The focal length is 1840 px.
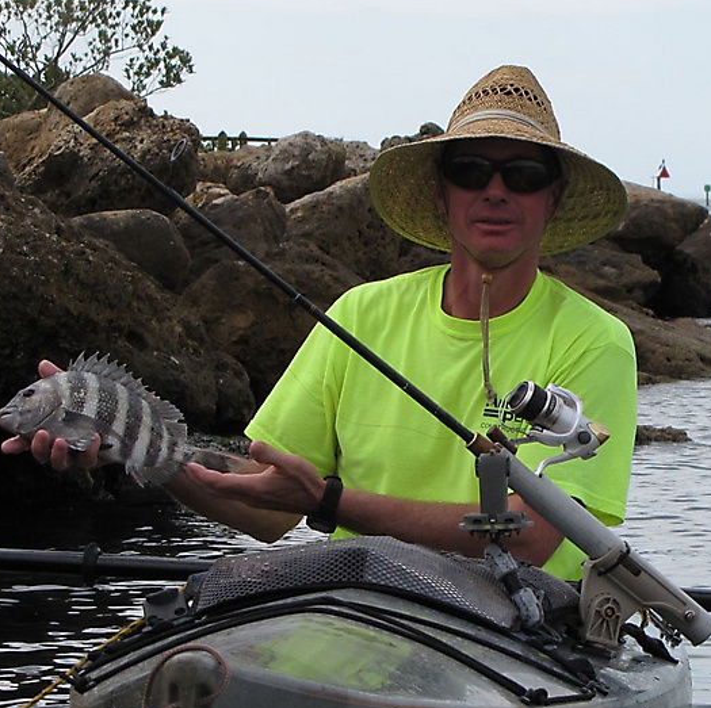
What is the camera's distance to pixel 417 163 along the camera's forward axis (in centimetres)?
561

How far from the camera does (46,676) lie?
7524 millimetres

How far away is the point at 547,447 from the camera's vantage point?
5009mm

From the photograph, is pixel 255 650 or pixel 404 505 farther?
pixel 404 505

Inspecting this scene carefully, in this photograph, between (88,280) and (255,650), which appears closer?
(255,650)

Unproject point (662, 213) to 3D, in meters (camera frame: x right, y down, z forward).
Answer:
(5.48, -2.51, 32.91)

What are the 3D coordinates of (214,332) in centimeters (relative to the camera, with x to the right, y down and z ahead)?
(-116, -18, 1519)

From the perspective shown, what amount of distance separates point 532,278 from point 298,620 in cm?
157

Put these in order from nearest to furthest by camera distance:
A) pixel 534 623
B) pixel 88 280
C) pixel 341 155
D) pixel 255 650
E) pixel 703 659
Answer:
pixel 255 650 → pixel 534 623 → pixel 703 659 → pixel 88 280 → pixel 341 155

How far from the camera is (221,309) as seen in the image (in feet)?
50.4

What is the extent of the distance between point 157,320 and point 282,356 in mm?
3346

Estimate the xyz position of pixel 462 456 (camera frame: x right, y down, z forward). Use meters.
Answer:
(0.30, 0.29, 5.18)

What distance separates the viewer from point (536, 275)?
5.45 meters

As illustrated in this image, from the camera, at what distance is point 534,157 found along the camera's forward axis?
5.35 m

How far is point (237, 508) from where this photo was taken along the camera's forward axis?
530 cm

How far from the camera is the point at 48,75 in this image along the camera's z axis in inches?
1756

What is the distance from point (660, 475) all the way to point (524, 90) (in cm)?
878

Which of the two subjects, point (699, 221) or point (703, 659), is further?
point (699, 221)

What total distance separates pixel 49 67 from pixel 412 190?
4066cm

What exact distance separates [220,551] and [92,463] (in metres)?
5.78

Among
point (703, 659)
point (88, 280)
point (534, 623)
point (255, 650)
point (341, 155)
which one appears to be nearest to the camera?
point (255, 650)

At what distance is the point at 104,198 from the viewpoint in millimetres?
17738

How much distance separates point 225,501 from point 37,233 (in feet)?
19.8
